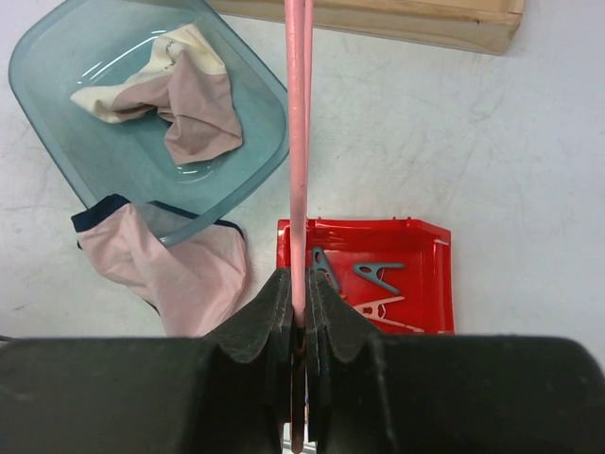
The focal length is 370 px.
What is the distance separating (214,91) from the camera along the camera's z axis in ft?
1.577

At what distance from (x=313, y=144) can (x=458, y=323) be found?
0.271 meters

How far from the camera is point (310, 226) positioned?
372mm

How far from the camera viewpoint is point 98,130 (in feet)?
1.707

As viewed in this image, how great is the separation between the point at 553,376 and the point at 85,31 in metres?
0.622

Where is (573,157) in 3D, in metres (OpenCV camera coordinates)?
(0.315, -0.079, 0.424)

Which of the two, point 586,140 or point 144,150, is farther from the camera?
point 144,150

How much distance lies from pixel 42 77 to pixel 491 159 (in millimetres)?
569

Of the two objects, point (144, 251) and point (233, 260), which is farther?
point (233, 260)

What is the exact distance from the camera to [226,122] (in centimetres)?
47.1

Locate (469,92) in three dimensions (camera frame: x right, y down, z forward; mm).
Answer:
(209, -165, 457)

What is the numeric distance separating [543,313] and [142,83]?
536 mm

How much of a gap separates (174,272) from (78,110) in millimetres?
300

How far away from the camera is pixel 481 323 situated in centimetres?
40.4

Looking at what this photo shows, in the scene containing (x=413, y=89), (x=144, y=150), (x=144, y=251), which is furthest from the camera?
(x=144, y=150)

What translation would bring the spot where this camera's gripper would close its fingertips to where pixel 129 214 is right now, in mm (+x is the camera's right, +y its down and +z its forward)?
(-163, -30, 210)

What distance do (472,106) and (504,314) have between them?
0.249m

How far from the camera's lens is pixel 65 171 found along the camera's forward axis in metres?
0.408

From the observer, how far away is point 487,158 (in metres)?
0.438

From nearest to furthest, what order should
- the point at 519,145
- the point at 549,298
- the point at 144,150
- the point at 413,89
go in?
the point at 549,298 < the point at 519,145 < the point at 413,89 < the point at 144,150

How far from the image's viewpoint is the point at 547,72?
17.66 inches

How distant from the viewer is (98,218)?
35.6cm

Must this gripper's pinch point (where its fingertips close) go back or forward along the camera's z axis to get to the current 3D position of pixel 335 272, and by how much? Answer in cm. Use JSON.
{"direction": "forward", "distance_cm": 27.7}

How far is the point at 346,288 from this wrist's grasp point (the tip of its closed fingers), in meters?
0.282

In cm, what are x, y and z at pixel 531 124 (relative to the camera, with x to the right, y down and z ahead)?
(27.5, -12.1, 43.9)

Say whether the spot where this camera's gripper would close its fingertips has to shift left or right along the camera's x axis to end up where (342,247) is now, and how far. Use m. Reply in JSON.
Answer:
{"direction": "right", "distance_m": 0.050}
